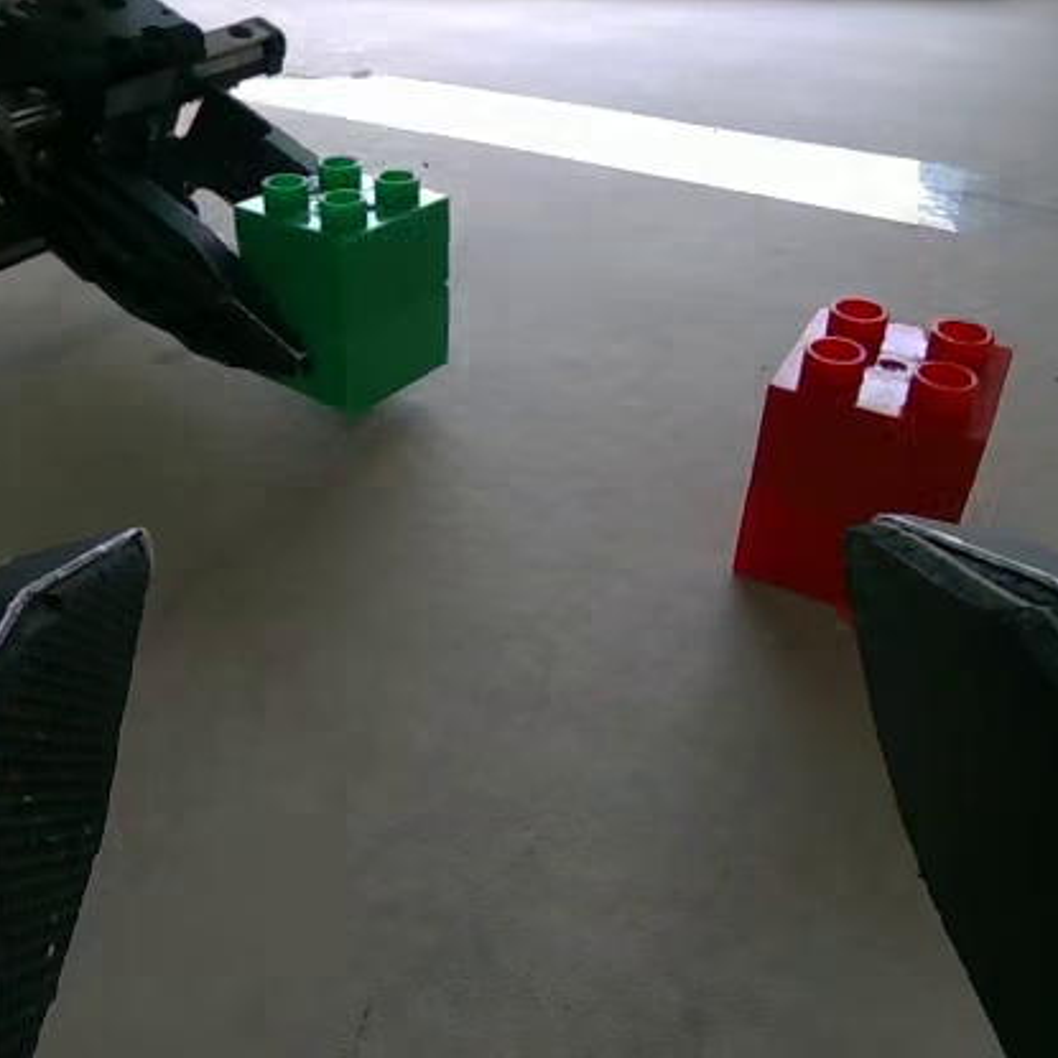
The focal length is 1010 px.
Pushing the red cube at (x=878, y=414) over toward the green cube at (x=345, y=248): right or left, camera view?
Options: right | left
left
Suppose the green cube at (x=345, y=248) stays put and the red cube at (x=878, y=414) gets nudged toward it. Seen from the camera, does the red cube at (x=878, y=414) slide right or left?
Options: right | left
left
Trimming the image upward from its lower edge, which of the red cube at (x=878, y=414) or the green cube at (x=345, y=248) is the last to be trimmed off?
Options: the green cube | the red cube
the green cube
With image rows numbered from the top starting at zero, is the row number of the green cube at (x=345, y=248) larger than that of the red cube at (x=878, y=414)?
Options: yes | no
no
